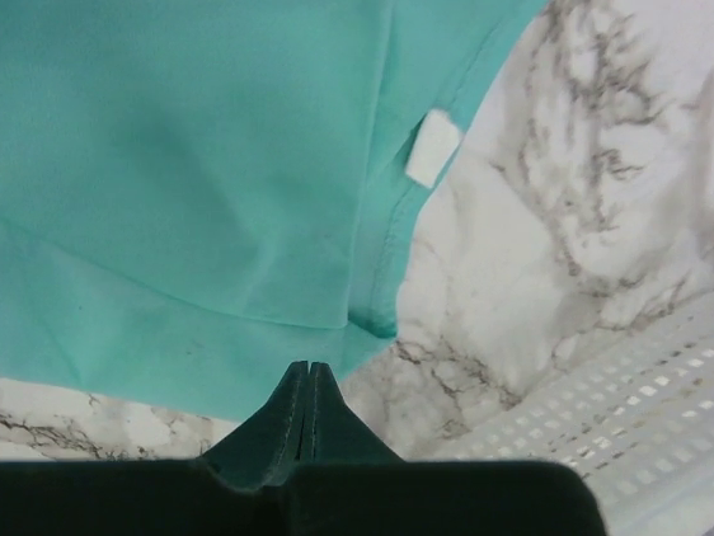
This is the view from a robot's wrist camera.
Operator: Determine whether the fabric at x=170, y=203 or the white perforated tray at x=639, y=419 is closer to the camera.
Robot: the fabric
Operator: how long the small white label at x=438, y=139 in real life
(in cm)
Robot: 2.7 cm
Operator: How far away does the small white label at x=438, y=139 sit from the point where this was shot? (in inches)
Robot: 7.9 in
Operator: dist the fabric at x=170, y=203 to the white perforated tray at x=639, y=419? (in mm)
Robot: 343 mm
